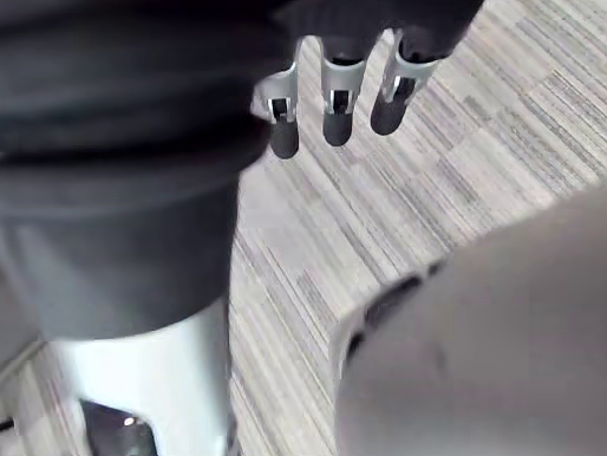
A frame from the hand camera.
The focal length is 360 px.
[request] Kindly provide the distance between point (553,246) and point (428,112).
[1] 672 millimetres [2] 90 millimetres [3] 176 millimetres [4] 344 millimetres
[reply] 1
[request] Which one is less deep in the scene, point (393,441) or point (331,213)?
[1] point (331,213) [2] point (393,441)
[reply] 2
[request] Can you tell how far point (481,271) is from the camera?
[1] 76 millimetres [2] 128 millimetres
[reply] 2
[request] Looking at this photo, is point (154,319) farther from the camera than point (428,112)?
[1] No [2] Yes
[reply] 1
[request] Not the pixel distance, the real one: how far is point (154,319) from point (481,271)?
[1] 13 millimetres [2] 54 millimetres [3] 26 millimetres [4] 111 millimetres
[reply] 4
[request] What's the camera's distance to point (583,364)?
[1] 271 millimetres [2] 134 millimetres
[reply] 2
[request] Range to point (553,246)?
[1] 35 millimetres [2] 19 millimetres [3] 126 millimetres [4] 67 millimetres
[reply] 3
[request] What's the length of the vector from point (331,213) to point (583,364)?
[1] 650 millimetres [2] 178 millimetres [3] 93 millimetres [4] 340 millimetres
[reply] 1
